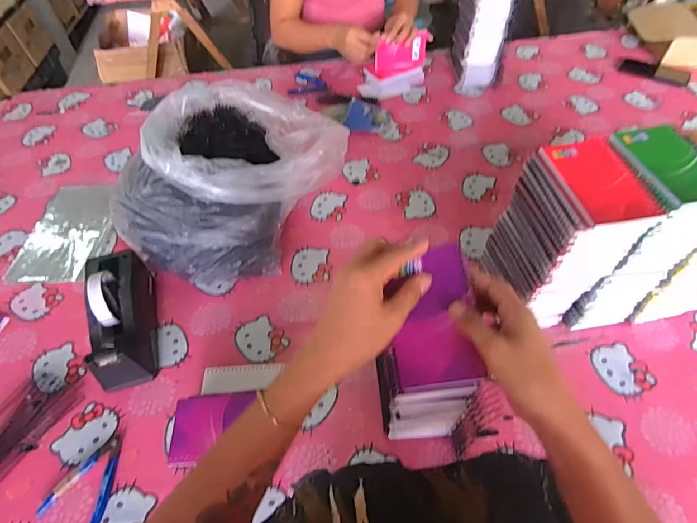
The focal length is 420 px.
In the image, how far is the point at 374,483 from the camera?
1.825 feet

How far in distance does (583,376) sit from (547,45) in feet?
3.56

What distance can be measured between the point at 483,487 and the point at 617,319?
0.36 metres

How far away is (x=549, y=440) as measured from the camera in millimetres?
331

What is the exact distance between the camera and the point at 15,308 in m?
0.76

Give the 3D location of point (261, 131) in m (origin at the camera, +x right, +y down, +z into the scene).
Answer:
(-0.164, -0.246, 0.787)

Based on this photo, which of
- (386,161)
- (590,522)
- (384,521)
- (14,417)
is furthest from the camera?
(386,161)

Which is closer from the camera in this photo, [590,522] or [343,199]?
[590,522]

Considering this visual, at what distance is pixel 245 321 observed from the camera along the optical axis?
716mm

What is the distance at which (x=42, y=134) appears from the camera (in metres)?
1.09

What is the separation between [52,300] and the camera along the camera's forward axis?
2.482ft

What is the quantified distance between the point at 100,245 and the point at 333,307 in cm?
67.3

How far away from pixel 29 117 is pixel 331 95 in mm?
834

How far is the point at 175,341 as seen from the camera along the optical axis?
27.26 inches

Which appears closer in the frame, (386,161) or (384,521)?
(384,521)

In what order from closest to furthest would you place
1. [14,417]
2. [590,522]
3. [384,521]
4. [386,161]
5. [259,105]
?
[590,522], [384,521], [14,417], [259,105], [386,161]

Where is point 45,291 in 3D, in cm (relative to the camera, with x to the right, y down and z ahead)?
(-56.0, 5.5, 77.1)

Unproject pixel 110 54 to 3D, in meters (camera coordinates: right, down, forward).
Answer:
(-1.360, -1.181, 2.378)

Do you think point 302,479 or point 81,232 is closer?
point 302,479

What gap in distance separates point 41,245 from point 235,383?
1.716 feet

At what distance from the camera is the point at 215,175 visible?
658 mm

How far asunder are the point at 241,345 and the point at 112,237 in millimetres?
390

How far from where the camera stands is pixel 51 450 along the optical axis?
59.7 cm
